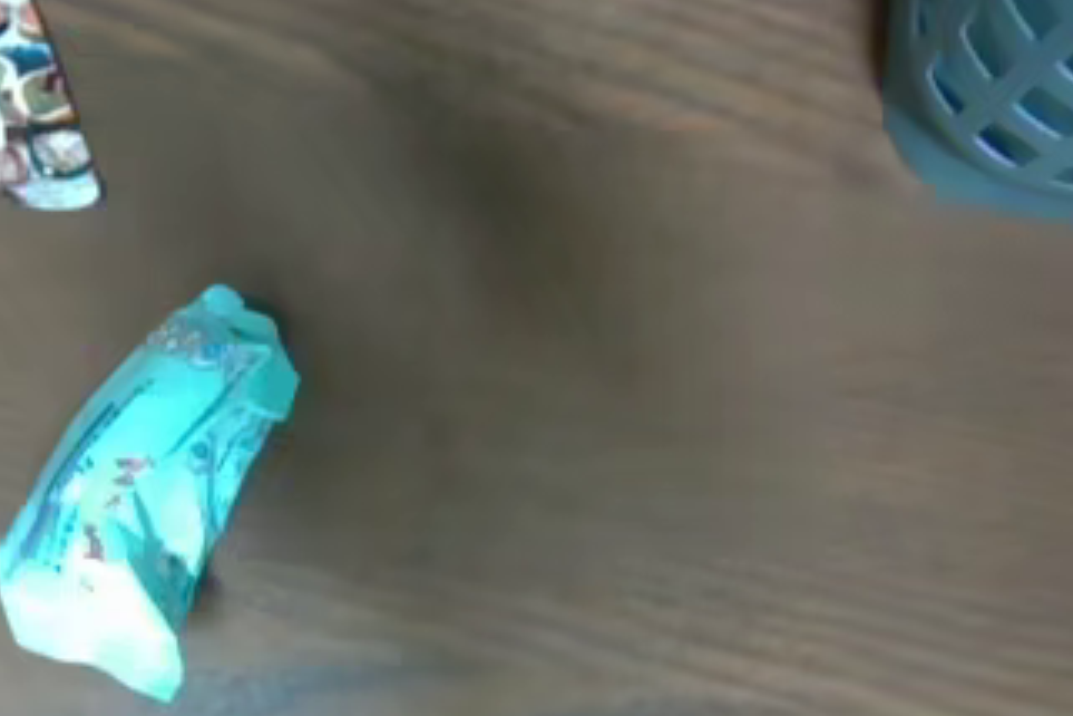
What's the distance from my viewpoint to the teal packet @ (101, 557)? -> 0.283 meters
To grasp the teal packet @ (101, 557), what opening width is needed? -> 0.051 meters
